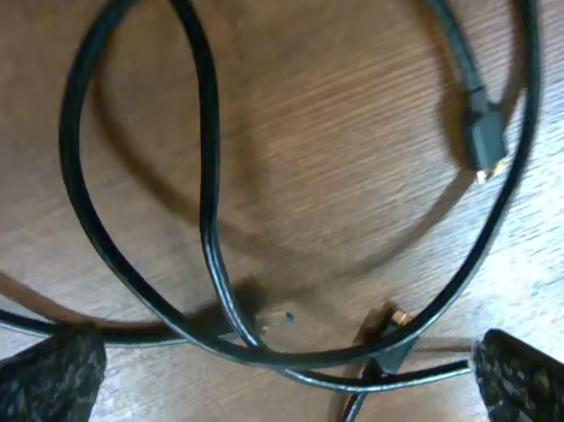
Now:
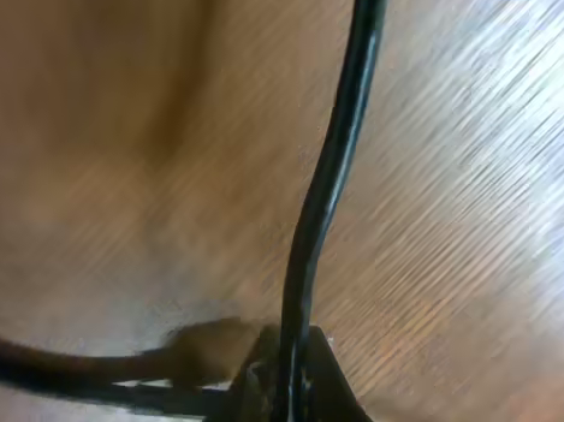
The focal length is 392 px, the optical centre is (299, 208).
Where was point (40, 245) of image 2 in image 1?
[294, 120]
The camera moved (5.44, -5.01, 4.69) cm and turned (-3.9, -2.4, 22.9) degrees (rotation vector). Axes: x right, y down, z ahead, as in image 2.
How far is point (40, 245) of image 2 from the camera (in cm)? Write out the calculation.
Same point in image 1: (294, 120)
Lens distortion: small
Without the rotation = (294, 120) rotated by (3.9, 2.4, -22.9) degrees = (270, 98)
Shift in x = 270 - 40 = 230 px
Pixels from centre = 270 - 299 = -29 px
Depth = (focal length * move right - pixels from centre * move ahead) / shift = (392 * 5.44 - (-29) * 4.69) / 230 = (2132.48 - (-136.01)) / 230 = 2268.49 / 230 = 9.9 cm
